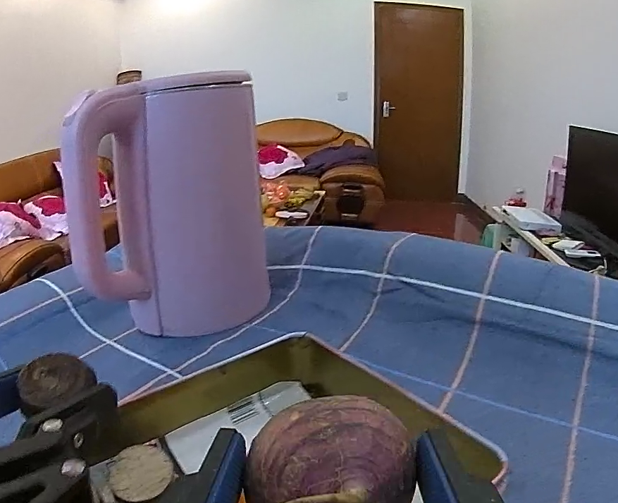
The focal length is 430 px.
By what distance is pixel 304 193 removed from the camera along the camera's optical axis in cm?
245.6

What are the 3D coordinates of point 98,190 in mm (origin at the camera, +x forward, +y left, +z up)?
(279, 147, 48)

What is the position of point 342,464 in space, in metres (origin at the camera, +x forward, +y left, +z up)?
(0.092, -0.008, -0.049)

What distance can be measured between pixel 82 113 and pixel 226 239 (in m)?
0.15

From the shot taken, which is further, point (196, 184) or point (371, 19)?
point (371, 19)

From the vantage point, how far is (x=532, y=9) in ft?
7.65

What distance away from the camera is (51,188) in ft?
8.81

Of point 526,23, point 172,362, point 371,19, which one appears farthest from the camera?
point 371,19

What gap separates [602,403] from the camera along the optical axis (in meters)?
0.23

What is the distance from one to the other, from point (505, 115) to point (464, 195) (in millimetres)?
1301

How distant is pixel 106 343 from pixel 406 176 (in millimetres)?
4151

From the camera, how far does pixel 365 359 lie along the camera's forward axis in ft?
1.02

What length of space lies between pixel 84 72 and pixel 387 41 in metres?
2.88

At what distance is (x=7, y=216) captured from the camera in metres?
1.85

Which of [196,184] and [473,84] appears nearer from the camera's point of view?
[196,184]

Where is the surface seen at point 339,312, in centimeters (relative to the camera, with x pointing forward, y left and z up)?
(37.2, -2.6, -5.2)

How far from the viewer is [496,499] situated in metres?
0.07

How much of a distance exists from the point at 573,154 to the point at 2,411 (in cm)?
215.1

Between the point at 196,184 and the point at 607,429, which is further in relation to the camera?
the point at 196,184

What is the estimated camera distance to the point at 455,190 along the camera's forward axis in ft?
13.94

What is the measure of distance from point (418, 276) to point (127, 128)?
259 mm

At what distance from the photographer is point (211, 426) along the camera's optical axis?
0.23 m

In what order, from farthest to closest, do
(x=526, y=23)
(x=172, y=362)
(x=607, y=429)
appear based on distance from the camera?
(x=526, y=23) → (x=172, y=362) → (x=607, y=429)
